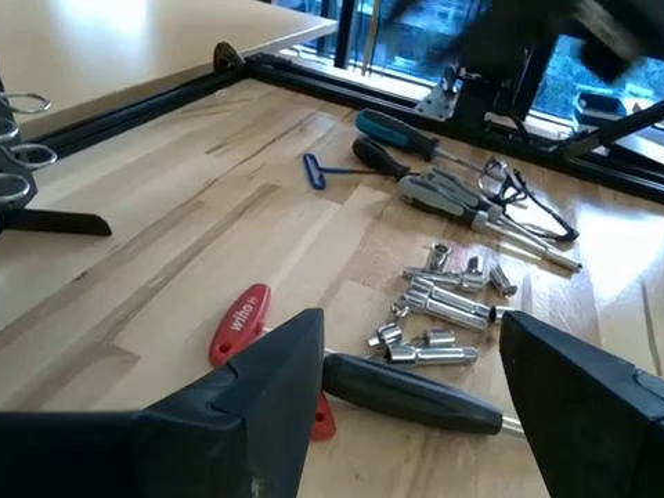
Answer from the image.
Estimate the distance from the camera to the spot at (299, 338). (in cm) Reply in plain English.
Its depth is about 8.7 cm.
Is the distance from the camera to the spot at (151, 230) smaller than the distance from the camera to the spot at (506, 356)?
No
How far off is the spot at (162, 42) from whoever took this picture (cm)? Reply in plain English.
Estimated at 85.9 cm.
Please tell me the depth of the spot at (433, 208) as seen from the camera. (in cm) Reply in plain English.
50.2 cm from the camera.
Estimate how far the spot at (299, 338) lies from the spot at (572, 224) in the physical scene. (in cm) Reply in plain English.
Roughly 52.8 cm in a straight line.
